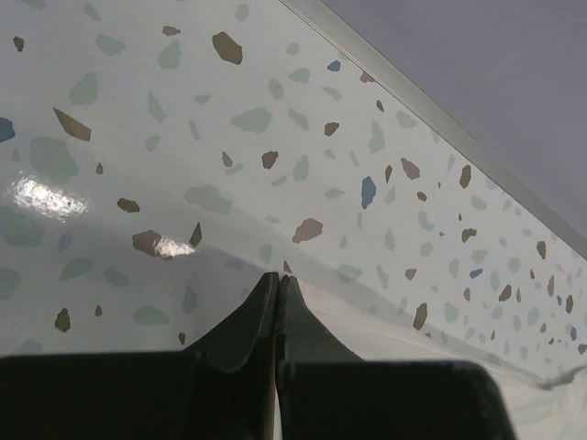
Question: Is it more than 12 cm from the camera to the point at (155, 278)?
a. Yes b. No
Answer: a

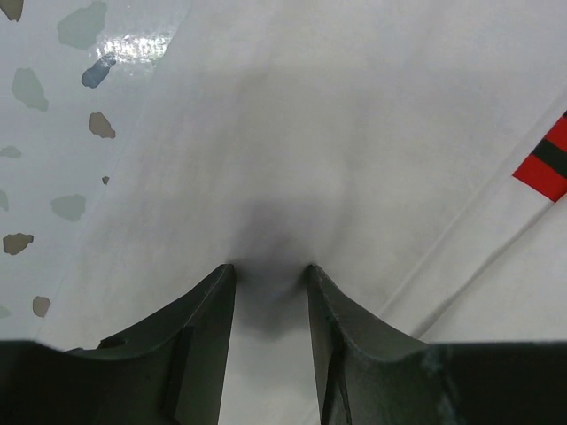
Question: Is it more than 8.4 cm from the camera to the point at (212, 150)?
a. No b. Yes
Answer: b

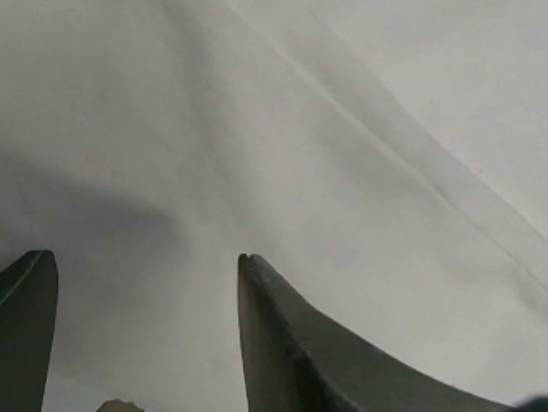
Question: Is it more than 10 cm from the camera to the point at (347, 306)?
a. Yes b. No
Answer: a

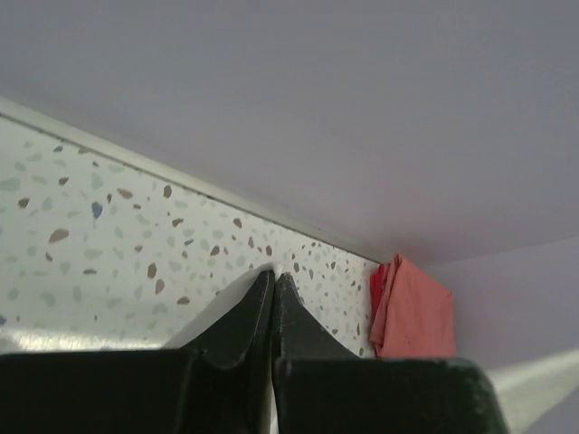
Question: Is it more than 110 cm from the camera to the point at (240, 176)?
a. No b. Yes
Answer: a

